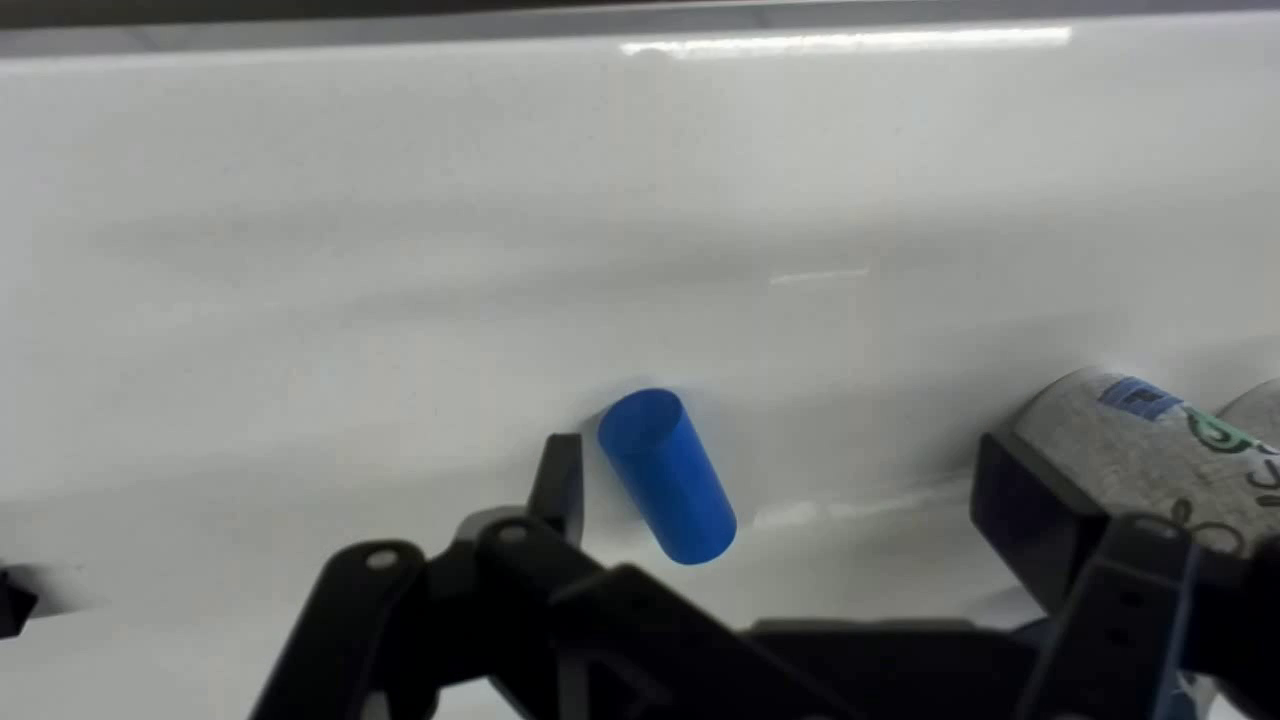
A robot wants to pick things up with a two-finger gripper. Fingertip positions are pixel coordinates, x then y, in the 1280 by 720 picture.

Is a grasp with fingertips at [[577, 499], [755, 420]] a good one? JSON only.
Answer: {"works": true}

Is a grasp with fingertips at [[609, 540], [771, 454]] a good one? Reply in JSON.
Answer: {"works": true}

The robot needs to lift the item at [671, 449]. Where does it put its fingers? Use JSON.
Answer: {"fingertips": [[602, 487], [729, 422]]}

